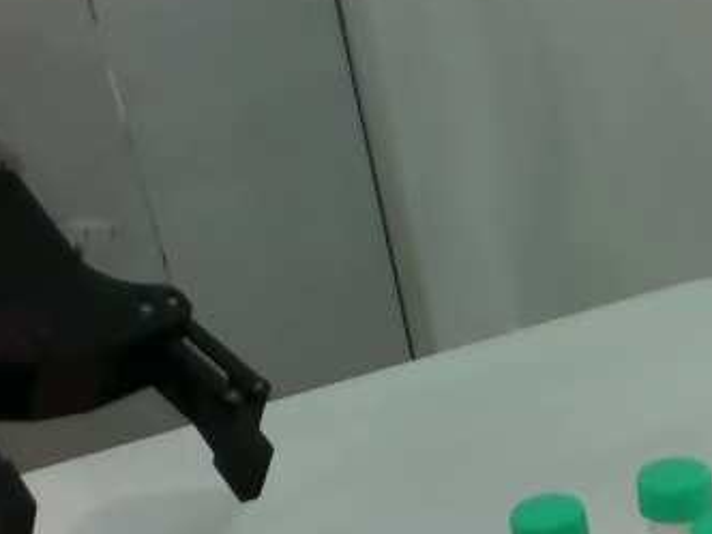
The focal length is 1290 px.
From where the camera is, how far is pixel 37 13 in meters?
1.58

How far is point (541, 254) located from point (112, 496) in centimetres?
72.9

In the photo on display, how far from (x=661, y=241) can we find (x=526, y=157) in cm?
23.7

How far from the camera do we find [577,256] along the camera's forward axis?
4.179ft

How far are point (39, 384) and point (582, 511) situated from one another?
0.519 ft

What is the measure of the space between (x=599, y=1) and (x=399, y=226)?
662mm

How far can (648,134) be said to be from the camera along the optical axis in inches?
43.06

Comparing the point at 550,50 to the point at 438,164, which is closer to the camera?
the point at 550,50

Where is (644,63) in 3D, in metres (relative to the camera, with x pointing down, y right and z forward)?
(-0.168, 0.238, 1.073)

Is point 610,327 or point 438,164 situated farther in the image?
point 438,164

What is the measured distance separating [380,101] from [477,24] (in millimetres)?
330

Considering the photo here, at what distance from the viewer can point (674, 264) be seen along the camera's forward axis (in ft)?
3.63

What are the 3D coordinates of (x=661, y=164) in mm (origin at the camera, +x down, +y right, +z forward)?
(-87, 258, 1088)

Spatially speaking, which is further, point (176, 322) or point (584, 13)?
point (584, 13)

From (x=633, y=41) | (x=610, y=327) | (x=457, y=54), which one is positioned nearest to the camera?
(x=610, y=327)

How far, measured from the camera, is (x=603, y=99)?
1.15 metres

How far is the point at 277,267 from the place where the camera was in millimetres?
1714

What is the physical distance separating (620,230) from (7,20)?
0.80m

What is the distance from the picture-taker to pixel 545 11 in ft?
3.95

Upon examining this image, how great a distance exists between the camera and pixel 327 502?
2.140 feet

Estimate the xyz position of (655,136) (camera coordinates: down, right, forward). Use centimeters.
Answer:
(-11.0, 25.1, 108.4)

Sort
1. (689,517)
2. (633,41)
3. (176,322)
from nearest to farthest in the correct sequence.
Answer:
(689,517) < (176,322) < (633,41)

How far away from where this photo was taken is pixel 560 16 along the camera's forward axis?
3.873ft
